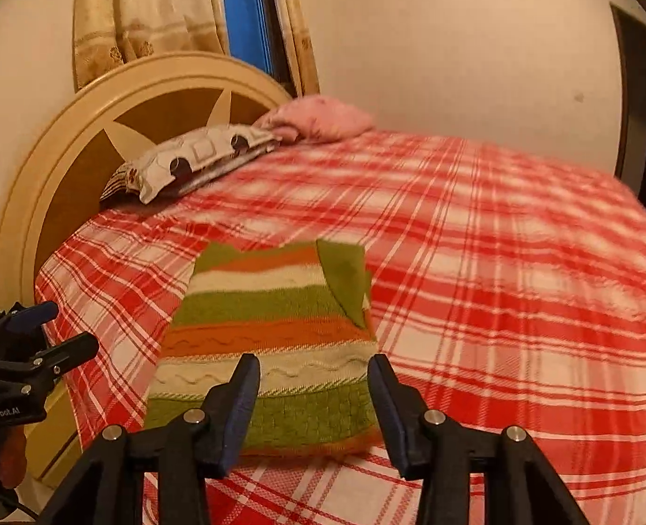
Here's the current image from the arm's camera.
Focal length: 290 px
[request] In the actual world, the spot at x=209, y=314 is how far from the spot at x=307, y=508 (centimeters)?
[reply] I'd say 19.8 centimeters.
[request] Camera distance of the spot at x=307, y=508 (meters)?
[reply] 0.153 meters from the camera.
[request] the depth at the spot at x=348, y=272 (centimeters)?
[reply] Somewhere near 30.6 centimeters.
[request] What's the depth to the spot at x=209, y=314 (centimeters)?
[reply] Looks like 26.3 centimeters.
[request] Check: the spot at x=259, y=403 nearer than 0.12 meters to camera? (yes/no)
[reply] no
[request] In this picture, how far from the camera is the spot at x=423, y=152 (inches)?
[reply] It's roughly 34.8 inches from the lens.
